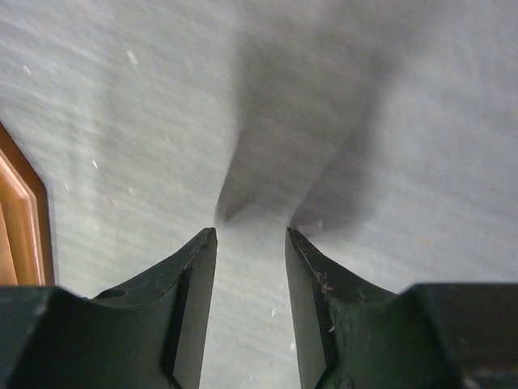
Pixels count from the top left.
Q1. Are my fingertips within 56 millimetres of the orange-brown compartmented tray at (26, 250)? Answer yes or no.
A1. no

